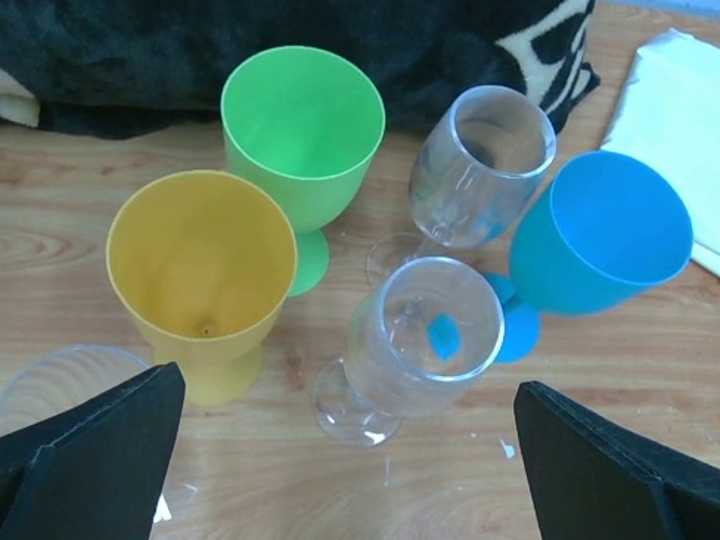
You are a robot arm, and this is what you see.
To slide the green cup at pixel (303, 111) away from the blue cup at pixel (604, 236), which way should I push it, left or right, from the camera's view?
left

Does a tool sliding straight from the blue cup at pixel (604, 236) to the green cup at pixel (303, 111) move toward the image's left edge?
yes

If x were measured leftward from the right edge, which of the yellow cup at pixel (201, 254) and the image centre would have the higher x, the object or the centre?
the object

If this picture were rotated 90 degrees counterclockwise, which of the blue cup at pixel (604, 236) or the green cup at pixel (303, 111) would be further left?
the green cup

